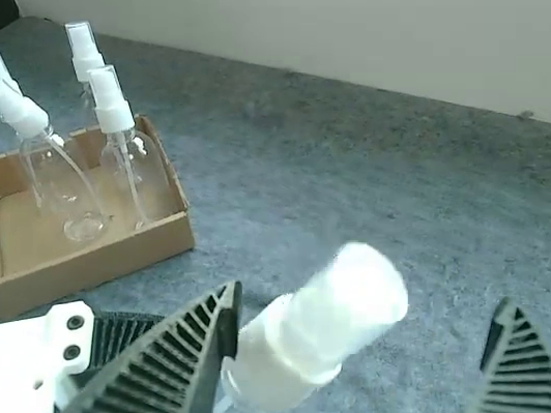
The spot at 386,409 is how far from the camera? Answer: about 28.6 cm
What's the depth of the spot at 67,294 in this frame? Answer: about 35.3 cm
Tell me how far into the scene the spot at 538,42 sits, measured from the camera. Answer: about 42.5 cm
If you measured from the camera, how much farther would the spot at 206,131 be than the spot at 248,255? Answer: about 11.6 cm
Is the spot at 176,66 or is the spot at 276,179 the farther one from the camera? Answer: the spot at 176,66
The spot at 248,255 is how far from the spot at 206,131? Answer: about 17.2 cm
